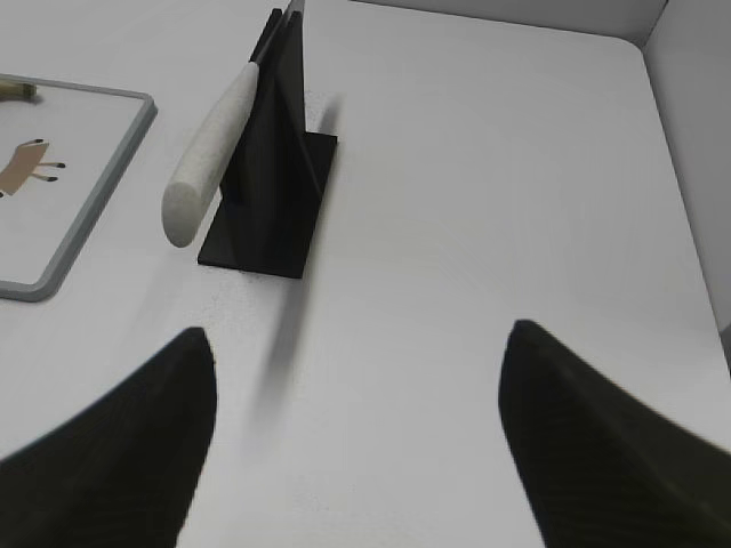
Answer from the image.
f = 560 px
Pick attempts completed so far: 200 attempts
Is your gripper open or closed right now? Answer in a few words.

It is open.

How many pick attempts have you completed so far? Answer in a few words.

200 attempts

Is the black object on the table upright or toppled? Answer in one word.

Upright

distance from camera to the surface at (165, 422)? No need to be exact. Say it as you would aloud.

Ninety-one millimetres.

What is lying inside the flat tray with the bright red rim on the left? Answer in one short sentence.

The tray's rim is grey, not red, and it holds a small brown piece with thin prongs and part of a brownish object.

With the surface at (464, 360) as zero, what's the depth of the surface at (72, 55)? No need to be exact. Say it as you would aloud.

One hundred seventy millimetres.

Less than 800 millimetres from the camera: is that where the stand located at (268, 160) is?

Yes.

